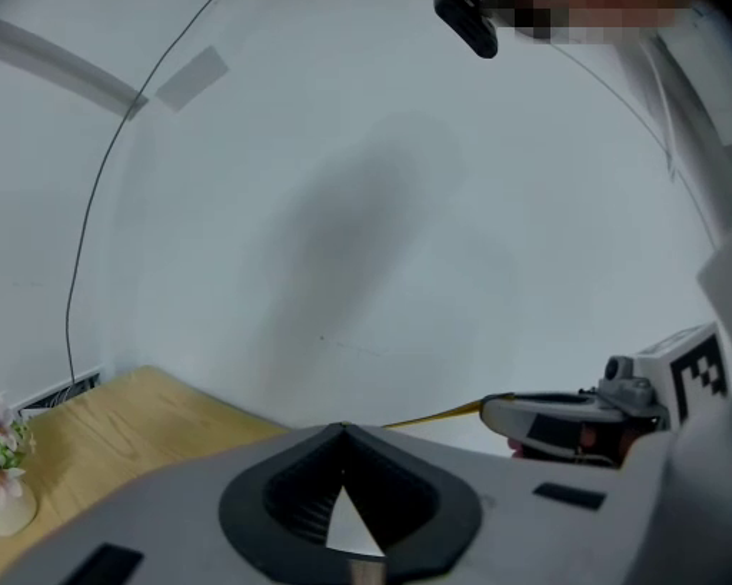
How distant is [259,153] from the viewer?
16.72 inches

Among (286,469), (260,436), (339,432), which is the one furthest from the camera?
(260,436)

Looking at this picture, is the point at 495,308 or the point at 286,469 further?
the point at 495,308

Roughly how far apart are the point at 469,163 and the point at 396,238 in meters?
0.241

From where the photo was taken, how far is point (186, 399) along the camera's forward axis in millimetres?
410

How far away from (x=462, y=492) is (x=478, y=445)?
0.631m

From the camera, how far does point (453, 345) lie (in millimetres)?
463

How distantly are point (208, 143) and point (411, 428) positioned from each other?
0.888m

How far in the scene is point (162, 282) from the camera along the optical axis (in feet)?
1.453

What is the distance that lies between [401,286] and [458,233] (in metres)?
0.167

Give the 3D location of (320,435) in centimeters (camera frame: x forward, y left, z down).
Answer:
(9.0, 2.1, 7.0)

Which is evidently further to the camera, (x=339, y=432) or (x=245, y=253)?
(x=245, y=253)

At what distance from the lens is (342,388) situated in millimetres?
469

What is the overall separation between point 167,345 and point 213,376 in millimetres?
178

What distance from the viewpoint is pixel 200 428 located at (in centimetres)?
35.0

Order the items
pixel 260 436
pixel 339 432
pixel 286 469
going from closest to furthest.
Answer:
pixel 286 469, pixel 339 432, pixel 260 436

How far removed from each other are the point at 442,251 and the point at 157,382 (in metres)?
0.810

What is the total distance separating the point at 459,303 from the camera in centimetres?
45.6

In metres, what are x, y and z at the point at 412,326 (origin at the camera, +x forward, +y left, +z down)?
(0.459, -0.101, 0.073)

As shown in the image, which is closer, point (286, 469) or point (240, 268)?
point (286, 469)

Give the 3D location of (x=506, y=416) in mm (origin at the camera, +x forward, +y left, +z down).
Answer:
(133, -109, 90)

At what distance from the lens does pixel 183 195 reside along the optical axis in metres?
0.425

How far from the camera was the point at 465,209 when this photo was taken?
44.1cm
